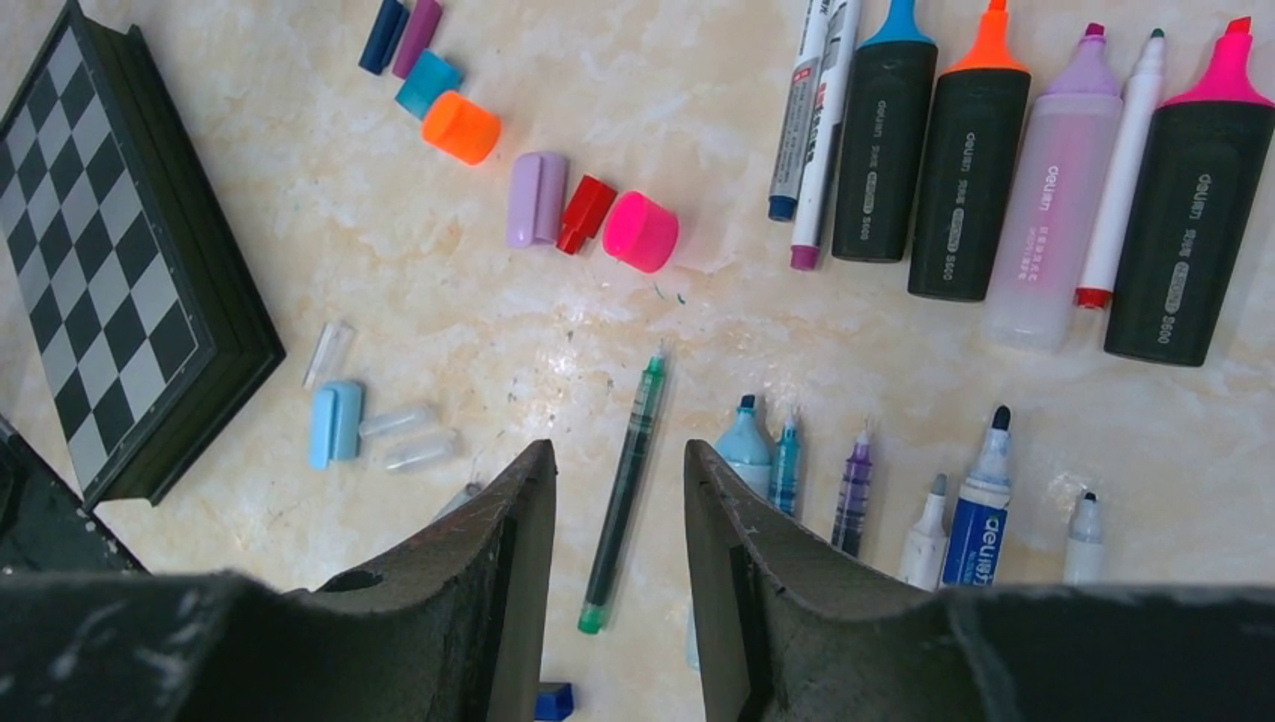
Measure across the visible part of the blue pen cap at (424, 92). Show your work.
True span ≈ 3.1 cm
Edges: (410, 113), (446, 62)
Span in pixels = √((446 - 410)² + (113 - 62)²) = 62 px
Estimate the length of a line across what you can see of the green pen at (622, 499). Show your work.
True span ≈ 12.2 cm
Edges: (589, 634), (662, 344)
Span in pixels = √((662 - 589)² + (634 - 344)²) = 299 px
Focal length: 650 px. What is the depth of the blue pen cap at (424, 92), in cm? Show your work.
Depth = focal length × true span / span in pixels = 650 × 3.1 / 62 = 32.5 cm
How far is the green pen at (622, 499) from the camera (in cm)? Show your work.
Depth = focal length × true span / span in pixels = 650 × 12.2 / 299 = 26.5 cm
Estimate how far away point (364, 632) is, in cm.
4.4
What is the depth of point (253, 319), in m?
0.375
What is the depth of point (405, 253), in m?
0.337
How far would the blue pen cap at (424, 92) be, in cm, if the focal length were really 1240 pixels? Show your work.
Depth = focal length × true span / span in pixels = 1240 × 3.1 / 62 = 62.0 cm
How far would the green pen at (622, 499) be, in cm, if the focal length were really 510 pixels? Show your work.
Depth = focal length × true span / span in pixels = 510 × 12.2 / 299 = 20.8 cm
